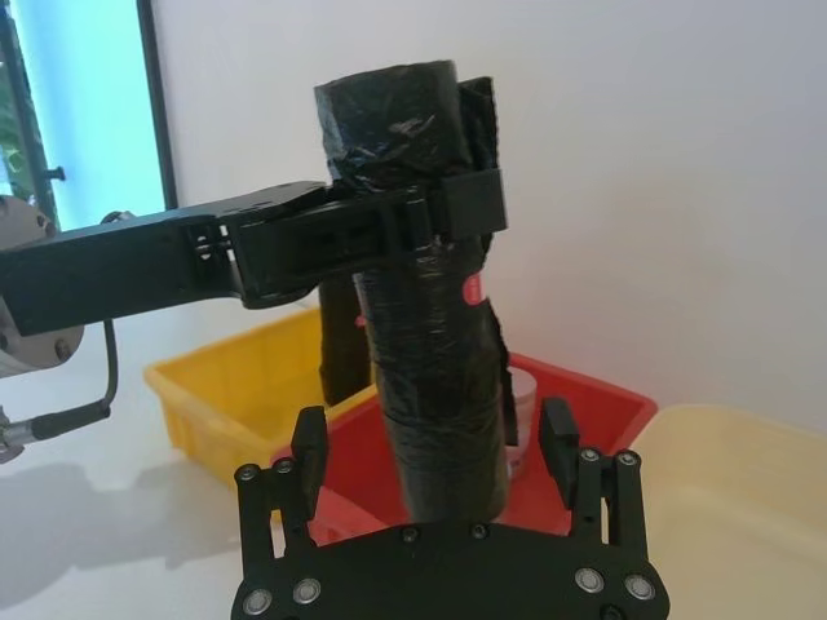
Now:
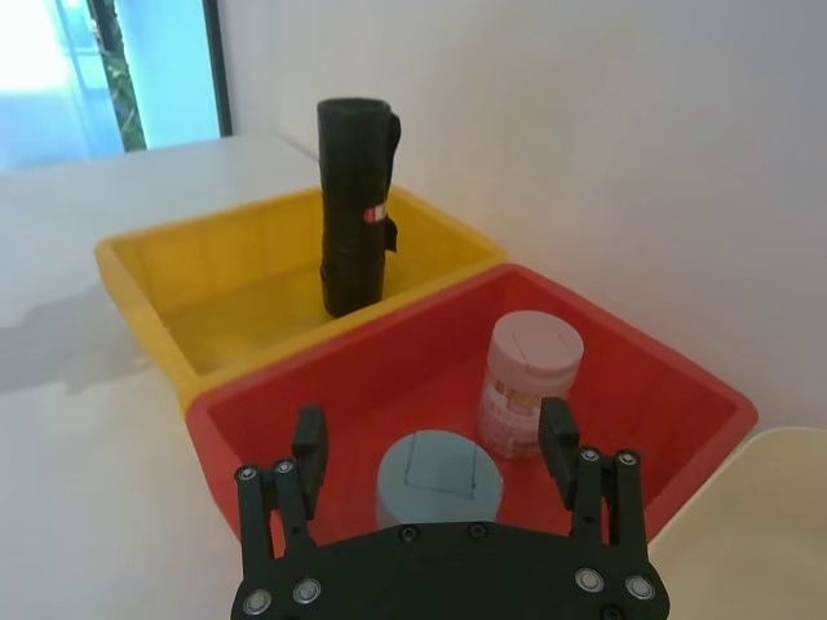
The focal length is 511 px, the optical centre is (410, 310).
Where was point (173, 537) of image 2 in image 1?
hidden
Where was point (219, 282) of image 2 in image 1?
[233, 394]
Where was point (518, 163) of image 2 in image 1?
hidden
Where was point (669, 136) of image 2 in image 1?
[557, 241]
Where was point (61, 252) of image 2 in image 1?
[78, 393]
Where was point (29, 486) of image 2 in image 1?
[120, 567]
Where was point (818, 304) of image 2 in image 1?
[673, 332]
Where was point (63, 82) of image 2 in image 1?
out of view
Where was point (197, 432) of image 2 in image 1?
hidden
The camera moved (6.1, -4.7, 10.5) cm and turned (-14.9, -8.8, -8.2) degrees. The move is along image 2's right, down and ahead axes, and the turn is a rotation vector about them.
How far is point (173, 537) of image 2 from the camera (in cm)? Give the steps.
Match in image 1: hidden, so can't triangulate
Estimated depth: about 26.1 cm
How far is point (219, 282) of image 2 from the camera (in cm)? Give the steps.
Match in image 1: (233, 394)
Lens distortion: small
With the camera's turn undone = (233, 394) rotated by (14.9, 8.8, 8.2) degrees = (317, 240)
Disparity in x = 317 - 219 = 98 px
Pixels from centre = 317 - 410 = -93 px
Depth = (focal length * move right - pixels from centre * move ahead) / disparity = (511 * 6.1 - (-93) * 10.5) / 98 = (3117.1 - (-976.5)) / 98 = 4093.6 / 98 = 41.8 cm
